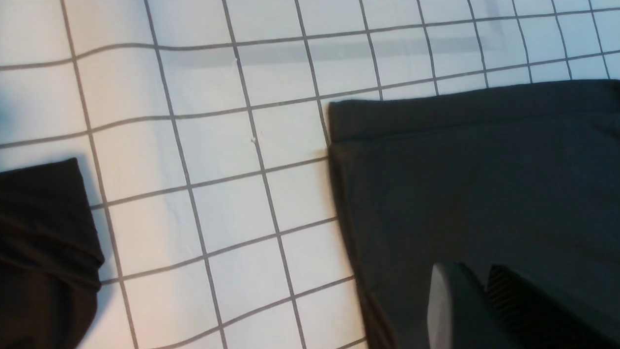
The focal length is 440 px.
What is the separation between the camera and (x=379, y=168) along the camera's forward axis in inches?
11.30

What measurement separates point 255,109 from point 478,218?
175 mm

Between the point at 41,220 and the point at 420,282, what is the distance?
0.715 feet

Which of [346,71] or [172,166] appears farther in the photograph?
[346,71]

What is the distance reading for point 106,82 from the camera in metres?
0.223

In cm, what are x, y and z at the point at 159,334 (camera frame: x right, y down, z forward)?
(-7.6, 8.2, 22.6)

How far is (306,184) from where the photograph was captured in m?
0.271

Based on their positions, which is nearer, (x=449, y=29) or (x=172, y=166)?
(x=172, y=166)

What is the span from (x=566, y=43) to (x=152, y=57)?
1.099 ft

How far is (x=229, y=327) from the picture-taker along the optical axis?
0.243 metres

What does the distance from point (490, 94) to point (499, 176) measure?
0.062 metres

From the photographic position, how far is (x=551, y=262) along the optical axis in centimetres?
33.3

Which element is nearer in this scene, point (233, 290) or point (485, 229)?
point (233, 290)

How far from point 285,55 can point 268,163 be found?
68 millimetres

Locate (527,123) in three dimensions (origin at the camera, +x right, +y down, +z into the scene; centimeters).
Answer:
(16.6, -3.9, 34.0)

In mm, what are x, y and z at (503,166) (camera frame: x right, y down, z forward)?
(143, -6, 328)

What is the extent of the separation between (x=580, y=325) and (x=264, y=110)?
20.6 cm

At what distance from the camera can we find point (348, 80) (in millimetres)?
289

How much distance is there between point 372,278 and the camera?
0.278 meters

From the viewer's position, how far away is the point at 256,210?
25.7 cm

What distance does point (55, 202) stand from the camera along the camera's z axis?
201mm
